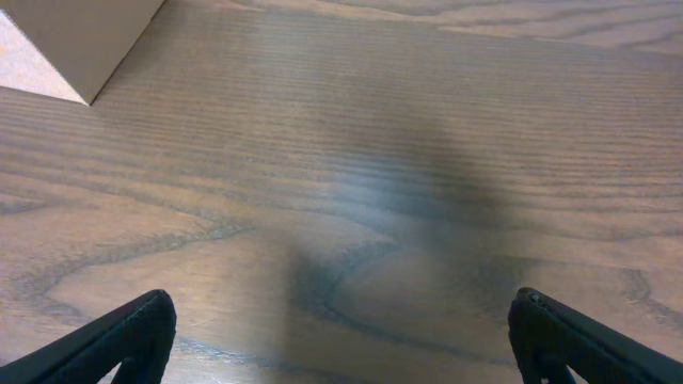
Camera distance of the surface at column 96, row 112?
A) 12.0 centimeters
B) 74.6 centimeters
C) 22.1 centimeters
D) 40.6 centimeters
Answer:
C
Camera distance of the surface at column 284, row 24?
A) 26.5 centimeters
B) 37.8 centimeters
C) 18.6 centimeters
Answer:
A
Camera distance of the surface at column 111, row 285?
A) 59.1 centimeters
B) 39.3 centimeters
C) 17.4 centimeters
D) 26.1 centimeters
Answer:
C
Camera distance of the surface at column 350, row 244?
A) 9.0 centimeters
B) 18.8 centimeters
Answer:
B
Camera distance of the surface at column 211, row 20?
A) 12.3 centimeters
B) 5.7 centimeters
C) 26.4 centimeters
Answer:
C
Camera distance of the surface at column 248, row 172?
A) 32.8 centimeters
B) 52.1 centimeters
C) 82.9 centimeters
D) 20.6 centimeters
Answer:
D
